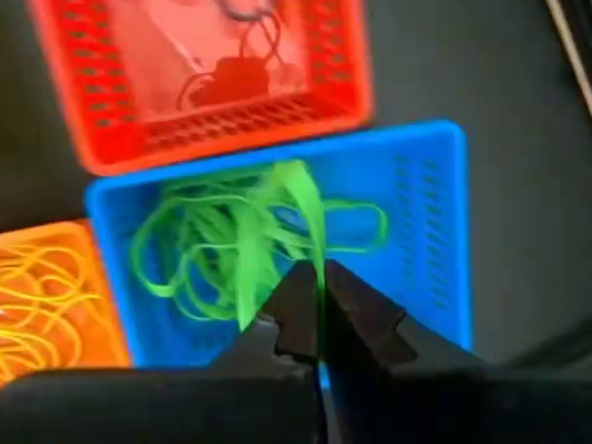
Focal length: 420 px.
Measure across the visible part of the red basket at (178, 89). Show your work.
Actual span ~ 11.7 cm
Opposite edges: (54, 77), (368, 77)
Apparent span = 368 - 54 = 314 px
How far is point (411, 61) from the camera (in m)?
0.217
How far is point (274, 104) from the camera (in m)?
0.206
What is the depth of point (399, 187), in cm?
22.0
